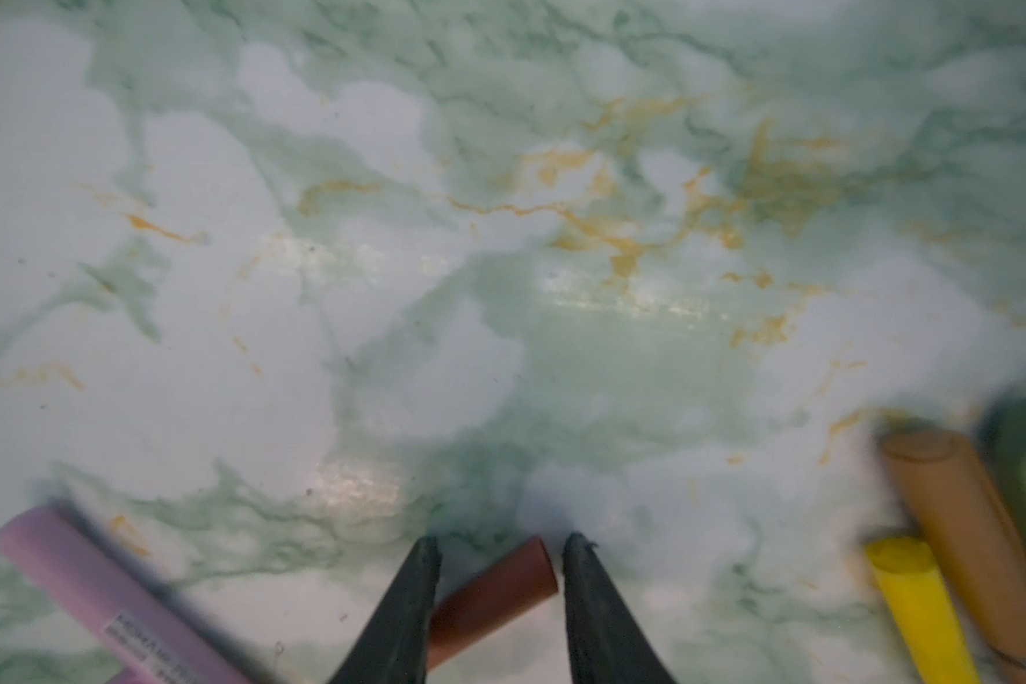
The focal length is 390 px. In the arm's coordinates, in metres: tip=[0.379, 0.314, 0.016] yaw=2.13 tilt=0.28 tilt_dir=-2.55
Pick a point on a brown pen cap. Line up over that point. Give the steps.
Brown pen cap: pixel (517, 581)
Spot straight below the gripper: (496, 557)
Offset right in the picture: about 0.005 m
Offset up in the picture: about -0.004 m
Picture right, in the arm's axes = (cos(yaw), sin(yaw)) = (cos(2.13), sin(2.13)) = (-0.531, 0.848)
Picture up, in the arm's axes = (-sin(yaw), cos(yaw)) = (-0.848, -0.531)
Move = offset right * picture right + offset up * picture up = 0.005 * (-0.531, 0.848) + (-0.004) * (-0.848, -0.531) = (0.001, 0.006) m
Target = tip + move = (0.379, 0.314) + (0.001, 0.006) = (0.380, 0.320) m
Distance to move = sqrt(0.001^2 + 0.006^2) = 0.006 m
Already lined up (within 0.02 m)? 0.006 < 0.02, so yes
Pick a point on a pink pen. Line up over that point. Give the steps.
Pink pen: pixel (172, 661)
Spot straight below the gripper: (496, 557)
Offset right in the picture: about -0.079 m
Offset up in the picture: about -0.023 m
Picture right, in the arm's axes = (cos(yaw), sin(yaw)) = (cos(2.13), sin(2.13)) = (-0.531, 0.848)
Picture up, in the arm's axes = (-sin(yaw), cos(yaw)) = (-0.848, -0.531)
Move = offset right * picture right + offset up * picture up = -0.079 * (-0.531, 0.848) + (-0.023) * (-0.848, -0.531) = (0.061, -0.055) m
Target = tip + move = (0.379, 0.314) + (0.061, -0.055) = (0.440, 0.259) m
Distance to move = sqrt(0.061^2 + (-0.055)^2) = 0.082 m
Already lined up (within 0.02 m)? 0.082 >= 0.02, so no
